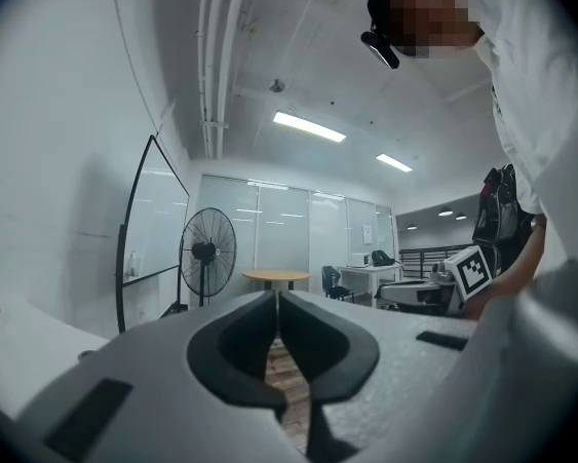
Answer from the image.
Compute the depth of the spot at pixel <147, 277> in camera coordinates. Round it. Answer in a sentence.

From the lens, the spot at pixel <147, 277> is about 0.82 m away.

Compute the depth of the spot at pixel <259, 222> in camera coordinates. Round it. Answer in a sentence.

From the lens, the spot at pixel <259, 222> is about 2.78 m away.

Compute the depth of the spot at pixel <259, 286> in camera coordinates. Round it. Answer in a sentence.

From the lens, the spot at pixel <259, 286> is about 2.65 m away.

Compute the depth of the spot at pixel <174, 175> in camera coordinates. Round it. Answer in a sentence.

From the lens, the spot at pixel <174, 175> is about 1.14 m away.

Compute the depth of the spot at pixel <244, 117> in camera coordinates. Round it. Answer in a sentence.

From the lens, the spot at pixel <244, 117> is about 2.52 m away.

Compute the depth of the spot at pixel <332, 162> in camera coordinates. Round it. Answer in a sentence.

From the lens, the spot at pixel <332, 162> is about 3.64 m away.

